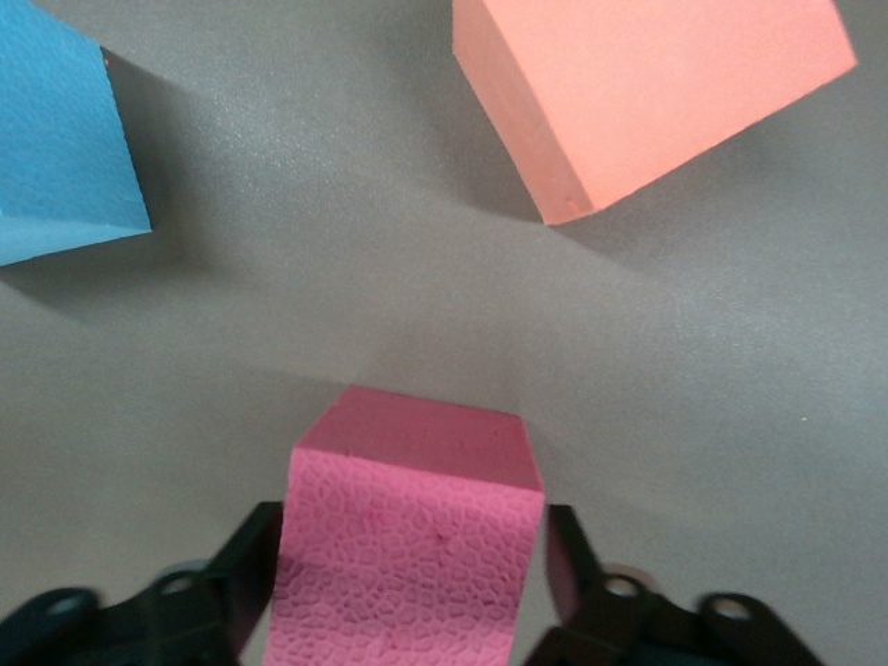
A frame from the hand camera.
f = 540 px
How far into the scene is the red cube at pixel (410, 547), counting from the camera? (in cm) Roughly is fine. Format: JSON
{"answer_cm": 13}
